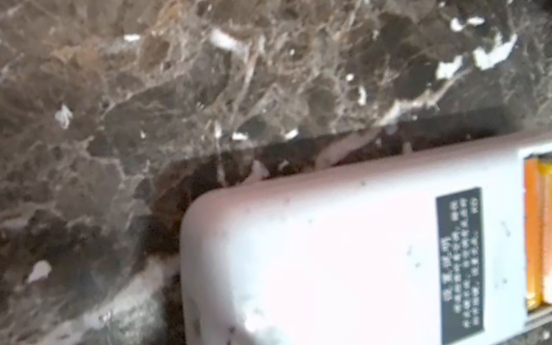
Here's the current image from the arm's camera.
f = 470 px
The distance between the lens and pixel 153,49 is 10 centimetres.
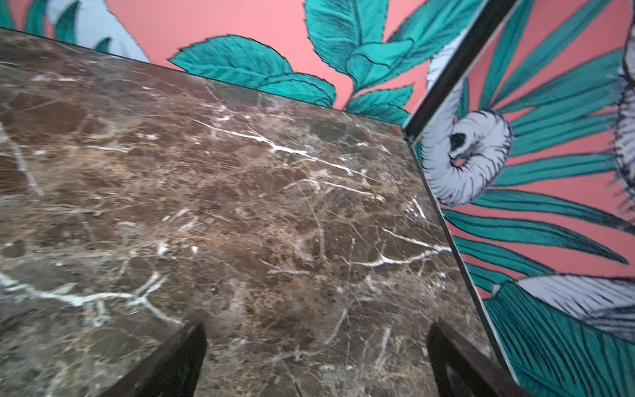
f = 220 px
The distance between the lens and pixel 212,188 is 29 centimetres.
